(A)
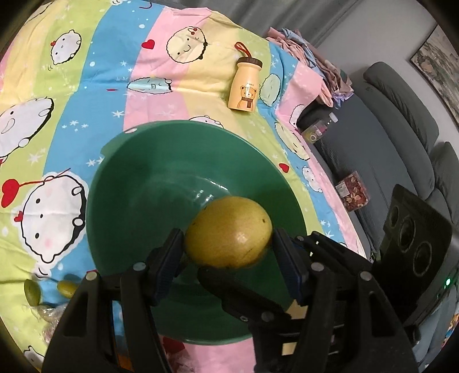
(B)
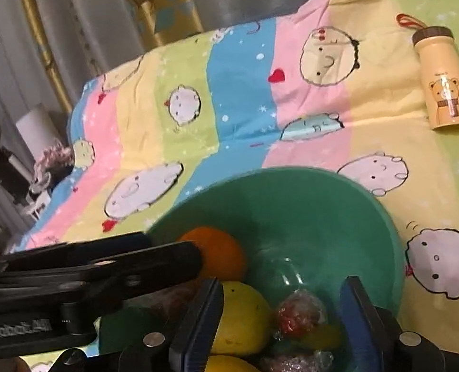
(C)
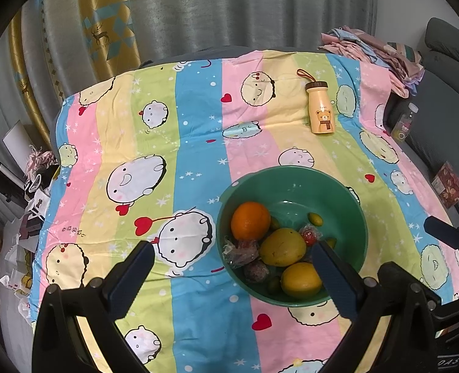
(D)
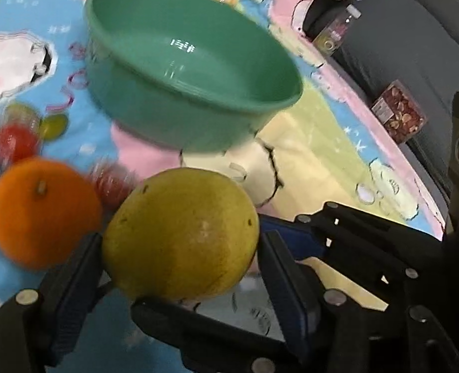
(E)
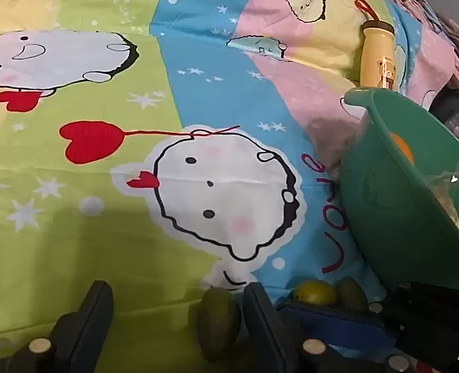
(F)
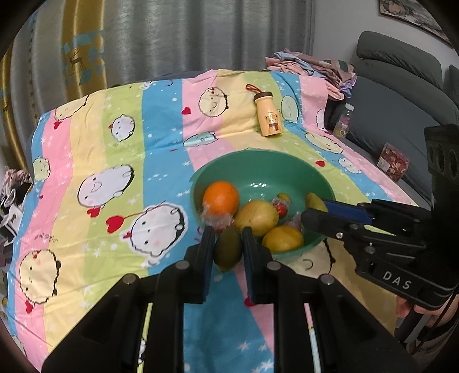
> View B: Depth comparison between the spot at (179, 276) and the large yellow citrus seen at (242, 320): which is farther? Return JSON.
{"value": "large yellow citrus seen at (242, 320)"}
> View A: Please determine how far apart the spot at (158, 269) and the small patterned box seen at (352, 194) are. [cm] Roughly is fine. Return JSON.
{"value_cm": 64}
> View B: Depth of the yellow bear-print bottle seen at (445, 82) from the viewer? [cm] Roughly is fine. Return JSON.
{"value_cm": 27}
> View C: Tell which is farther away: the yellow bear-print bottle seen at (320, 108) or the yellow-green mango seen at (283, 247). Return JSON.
{"value": "yellow bear-print bottle"}
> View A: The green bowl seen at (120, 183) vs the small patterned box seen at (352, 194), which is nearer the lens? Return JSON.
{"value": "green bowl"}
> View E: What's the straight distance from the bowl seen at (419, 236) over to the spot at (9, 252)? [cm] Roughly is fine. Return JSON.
{"value_cm": 21}
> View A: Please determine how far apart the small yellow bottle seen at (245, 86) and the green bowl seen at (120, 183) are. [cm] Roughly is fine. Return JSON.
{"value_cm": 35}
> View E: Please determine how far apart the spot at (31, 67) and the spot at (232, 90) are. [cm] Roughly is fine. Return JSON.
{"value_cm": 19}
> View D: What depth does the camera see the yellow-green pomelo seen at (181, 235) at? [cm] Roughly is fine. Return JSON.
{"value_cm": 10}
